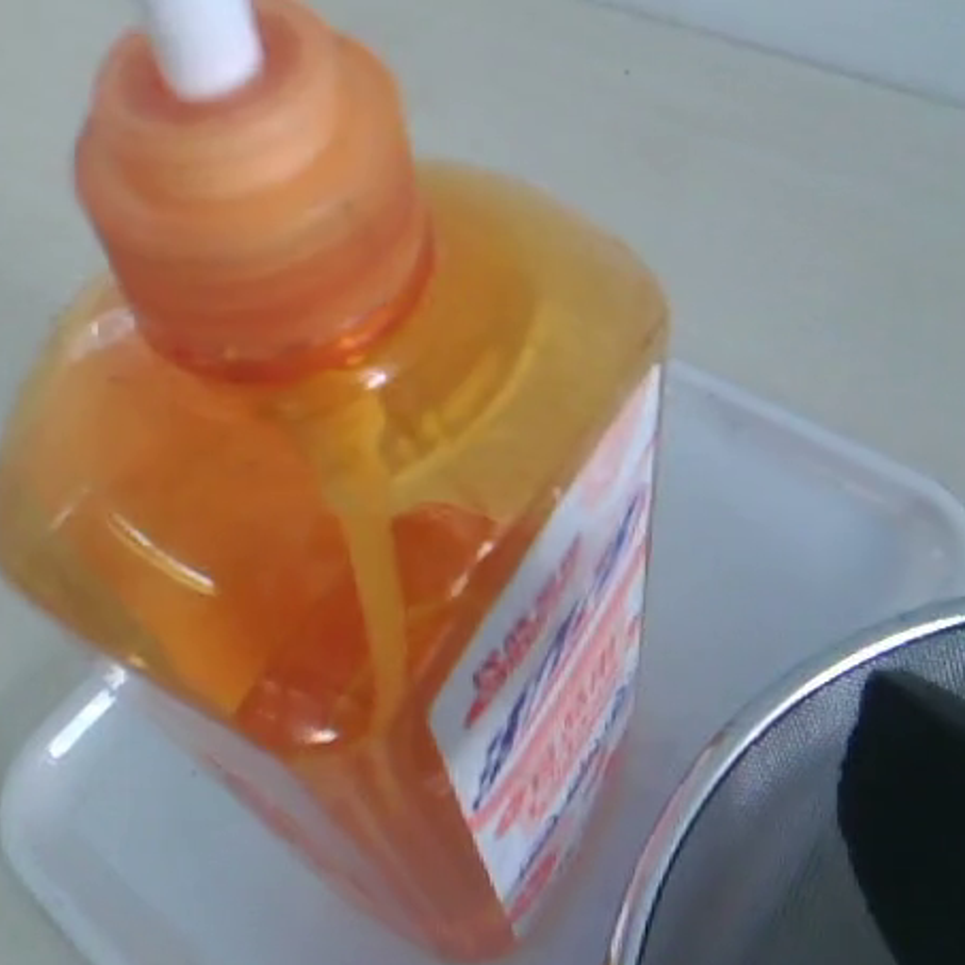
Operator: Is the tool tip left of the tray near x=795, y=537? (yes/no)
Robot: Yes
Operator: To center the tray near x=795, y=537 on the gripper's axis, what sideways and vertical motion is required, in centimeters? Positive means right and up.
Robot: [12.0, -6.1]
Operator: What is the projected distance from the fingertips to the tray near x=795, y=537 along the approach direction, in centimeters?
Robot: 19.3
